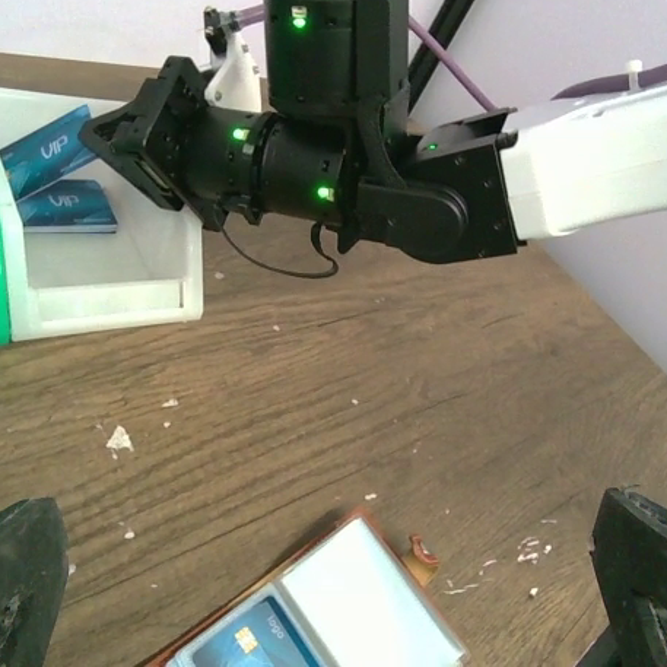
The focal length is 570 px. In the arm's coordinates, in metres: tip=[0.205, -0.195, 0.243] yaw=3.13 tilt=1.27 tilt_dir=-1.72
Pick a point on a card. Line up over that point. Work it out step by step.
Card: at (50, 152)
Going straight down, the gripper lands: below the image
Error right in the image ~ -0.140 m
Error up in the image ~ 0.326 m
Image right, in the arm's axes = (cos(yaw), sin(yaw)) = (cos(3.13), sin(3.13)) = (-1.000, 0.012)
Image up, in the arm's axes = (-sin(yaw), cos(yaw)) = (-0.012, -1.000)
Move = error right * image right + error up * image up = -0.140 * (-1.000, 0.012) + 0.326 * (-0.012, -1.000) = (0.136, -0.328) m
Goal = tip + move = (0.205, -0.195) + (0.136, -0.328) = (0.341, -0.523) m
Distance to move = sqrt(0.136**2 + (-0.328)**2) = 0.355 m
Already lined up (within 0.02 m)? 0.355 >= 0.02, so no
